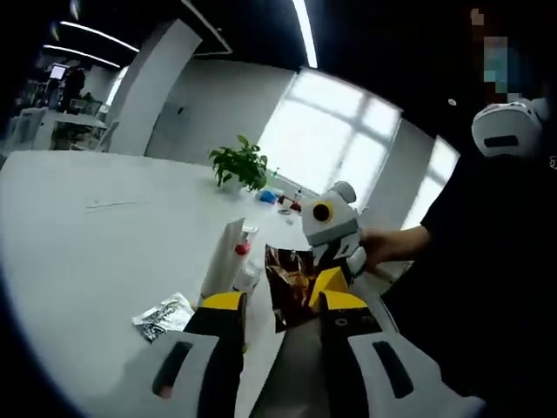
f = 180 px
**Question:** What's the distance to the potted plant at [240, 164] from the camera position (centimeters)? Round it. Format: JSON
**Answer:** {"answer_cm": 103}

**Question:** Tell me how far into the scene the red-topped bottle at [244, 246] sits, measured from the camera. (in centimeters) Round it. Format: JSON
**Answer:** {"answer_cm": 31}

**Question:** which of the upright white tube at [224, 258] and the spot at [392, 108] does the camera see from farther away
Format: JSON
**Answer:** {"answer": "spot at [392, 108]"}

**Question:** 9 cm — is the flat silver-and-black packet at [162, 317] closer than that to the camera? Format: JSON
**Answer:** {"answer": false}

